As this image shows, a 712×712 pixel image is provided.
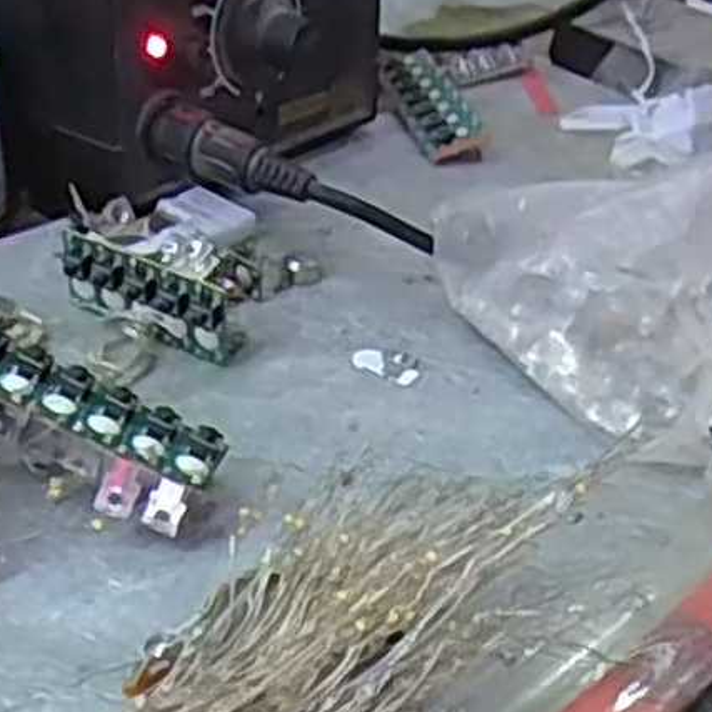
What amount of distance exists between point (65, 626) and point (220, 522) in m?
0.041

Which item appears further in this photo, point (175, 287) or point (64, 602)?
point (175, 287)

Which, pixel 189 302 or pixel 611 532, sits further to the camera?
pixel 189 302

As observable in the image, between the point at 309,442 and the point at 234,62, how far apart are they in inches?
5.35

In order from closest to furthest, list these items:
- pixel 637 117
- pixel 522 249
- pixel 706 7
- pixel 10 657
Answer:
pixel 10 657 < pixel 522 249 < pixel 637 117 < pixel 706 7

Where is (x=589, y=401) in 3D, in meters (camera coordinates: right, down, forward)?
(0.056, 0.011, 0.284)

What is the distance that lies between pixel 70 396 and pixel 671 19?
0.348m

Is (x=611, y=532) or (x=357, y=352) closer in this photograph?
(x=611, y=532)

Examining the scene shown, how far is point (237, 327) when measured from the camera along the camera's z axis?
298 mm

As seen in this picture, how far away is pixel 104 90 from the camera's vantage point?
316 millimetres

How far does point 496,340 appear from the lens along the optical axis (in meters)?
0.303

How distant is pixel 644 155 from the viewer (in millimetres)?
396

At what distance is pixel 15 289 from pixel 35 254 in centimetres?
1.6

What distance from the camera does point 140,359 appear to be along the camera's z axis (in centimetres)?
28.2

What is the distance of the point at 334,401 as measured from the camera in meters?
0.279

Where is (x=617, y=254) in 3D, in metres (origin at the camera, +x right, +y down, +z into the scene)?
(0.063, -0.024, 0.289)

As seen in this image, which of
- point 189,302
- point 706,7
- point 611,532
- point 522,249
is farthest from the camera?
point 706,7

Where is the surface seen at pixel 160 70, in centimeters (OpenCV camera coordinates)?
(-5.3, -7.6, 32.5)

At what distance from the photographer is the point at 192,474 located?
0.225 m

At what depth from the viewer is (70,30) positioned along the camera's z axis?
0.315 metres

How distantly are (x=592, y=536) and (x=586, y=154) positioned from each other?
0.639ft

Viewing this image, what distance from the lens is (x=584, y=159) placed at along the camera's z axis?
407mm

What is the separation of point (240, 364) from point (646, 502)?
3.98 inches
